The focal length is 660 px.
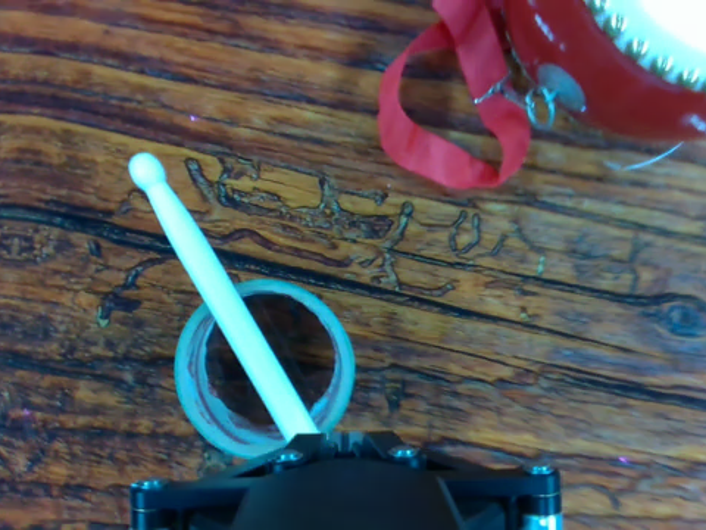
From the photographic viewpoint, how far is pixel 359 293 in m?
0.379

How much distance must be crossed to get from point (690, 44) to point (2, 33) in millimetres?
352

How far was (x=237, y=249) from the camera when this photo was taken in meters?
0.375

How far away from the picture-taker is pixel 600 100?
332 mm

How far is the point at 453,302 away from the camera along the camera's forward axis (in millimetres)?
383

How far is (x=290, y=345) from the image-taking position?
37.5cm

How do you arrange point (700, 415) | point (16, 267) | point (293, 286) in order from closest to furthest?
1. point (293, 286)
2. point (16, 267)
3. point (700, 415)

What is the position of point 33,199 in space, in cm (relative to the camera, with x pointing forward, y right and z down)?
(36.7, -17.6, -3.6)

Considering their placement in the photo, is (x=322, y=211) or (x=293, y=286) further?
(x=322, y=211)

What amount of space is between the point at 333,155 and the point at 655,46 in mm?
173

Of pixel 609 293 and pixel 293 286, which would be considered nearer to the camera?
pixel 293 286

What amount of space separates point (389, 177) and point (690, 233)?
0.183m

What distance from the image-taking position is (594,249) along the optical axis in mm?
392

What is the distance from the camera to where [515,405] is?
381 mm

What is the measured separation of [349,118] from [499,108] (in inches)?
3.38

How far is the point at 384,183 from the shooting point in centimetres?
38.5

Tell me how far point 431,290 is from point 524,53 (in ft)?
0.447

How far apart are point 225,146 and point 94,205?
7.9 centimetres

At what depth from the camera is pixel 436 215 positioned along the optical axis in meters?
0.386

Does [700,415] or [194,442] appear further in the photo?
[700,415]

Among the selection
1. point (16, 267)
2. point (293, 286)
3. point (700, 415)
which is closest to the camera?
point (293, 286)

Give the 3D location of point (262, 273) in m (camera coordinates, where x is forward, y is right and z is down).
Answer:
(0.375, -0.051, 0.005)

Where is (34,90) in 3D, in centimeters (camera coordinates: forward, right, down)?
(37.1, -17.7, -9.7)
